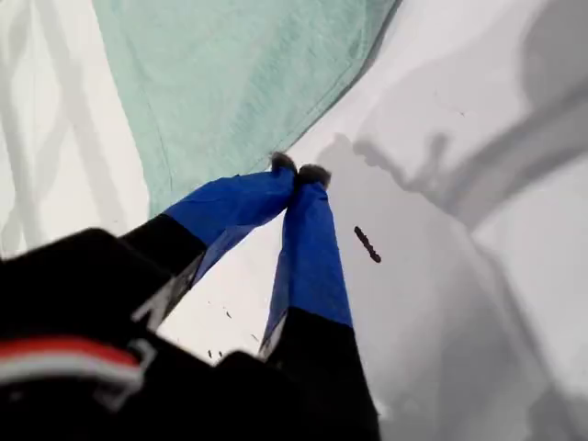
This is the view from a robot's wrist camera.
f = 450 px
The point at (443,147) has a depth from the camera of 17.1 cm.
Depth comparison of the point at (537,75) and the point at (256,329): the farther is the point at (256,329).
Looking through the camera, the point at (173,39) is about 26.7 cm away.
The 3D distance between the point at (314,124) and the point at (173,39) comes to 11.7 cm.
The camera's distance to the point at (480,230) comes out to 16.6 cm.
